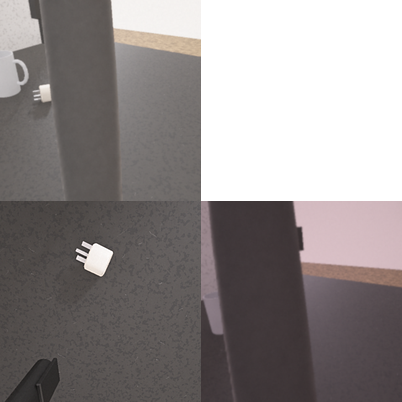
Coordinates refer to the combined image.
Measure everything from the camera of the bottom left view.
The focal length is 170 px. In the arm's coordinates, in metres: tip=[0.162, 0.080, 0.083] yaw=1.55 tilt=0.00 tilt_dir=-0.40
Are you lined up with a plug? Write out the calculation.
Plug: pixel (95, 258)
Where the gripper would land: (127, 300)
Error right in the image ~ -0.044 m
Error up in the image ~ 0.071 m
Image right, in the arm's axes = (cos(yaw), sin(yaw)) = (cos(1.55), sin(1.55)) = (0.021, 1.000)
Image up, in the arm's axes = (-sin(yaw), cos(yaw)) = (-1.000, 0.021)
Move = error right * image right + error up * image up = -0.044 * (0.021, 1.000) + 0.071 * (-1.000, 0.021) = (-0.072, -0.043) m
New position = tip + move = (0.162, 0.080) + (-0.072, -0.043) = (0.090, 0.037) m
Length of the move = sqrt((-0.072)**2 + (-0.043)**2) = 0.084 m
Lined up (within 0.02 m)? 0.084 >= 0.02, so no
